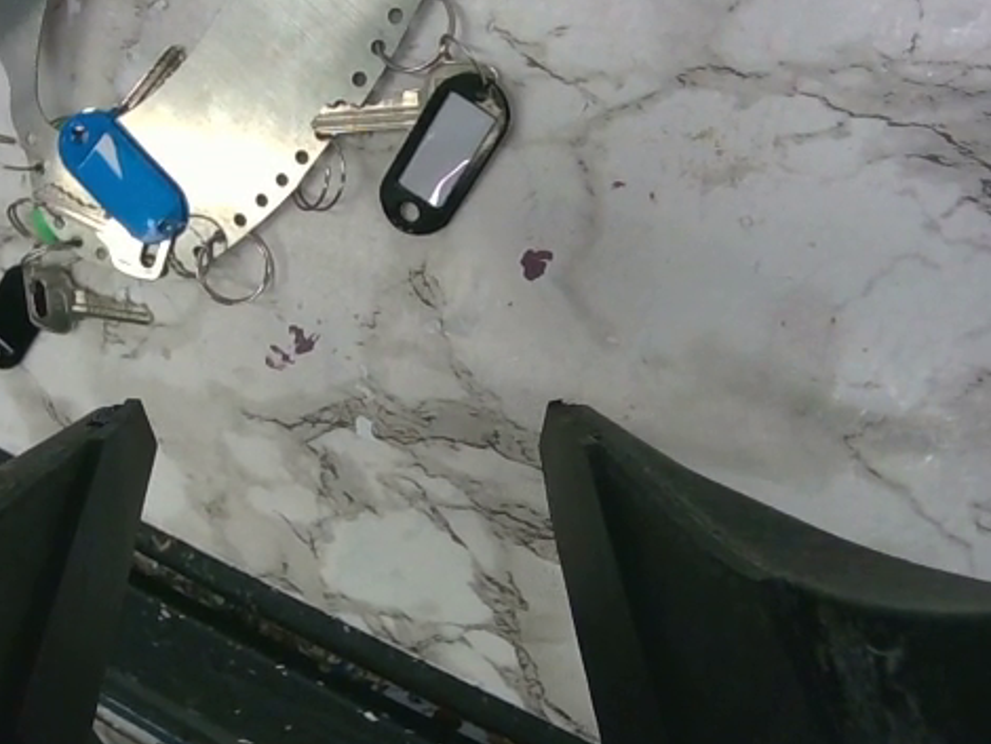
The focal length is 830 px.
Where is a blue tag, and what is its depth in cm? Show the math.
Position in the image: (110, 165)
Opposite edges: (70, 120), (175, 235)
Size in pixels = sqrt((175 - 70)^2 + (235 - 120)^2) = 156 px
Actual size: about 5.0 cm
Distance from the camera = focal length * actual size / size in pixels = 830 * 5.0 / 156 = 26.6 cm
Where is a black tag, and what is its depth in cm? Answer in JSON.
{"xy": [3, 334], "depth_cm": 31.0}
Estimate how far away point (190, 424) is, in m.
0.29
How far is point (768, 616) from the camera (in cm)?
6.5
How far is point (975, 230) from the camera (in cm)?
18.4
